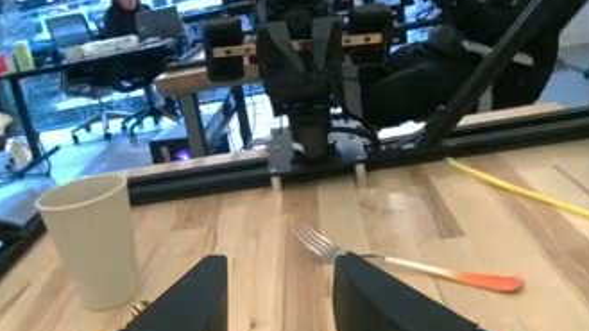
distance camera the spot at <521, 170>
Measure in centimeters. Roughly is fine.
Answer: ~68 centimeters
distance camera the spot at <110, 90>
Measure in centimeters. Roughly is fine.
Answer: ~368 centimeters
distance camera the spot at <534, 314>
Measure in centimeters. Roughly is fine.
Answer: ~42 centimeters
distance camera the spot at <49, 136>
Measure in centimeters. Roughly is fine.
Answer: ~409 centimeters
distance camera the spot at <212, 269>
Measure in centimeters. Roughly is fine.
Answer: ~10 centimeters
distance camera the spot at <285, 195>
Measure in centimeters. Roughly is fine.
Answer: ~72 centimeters
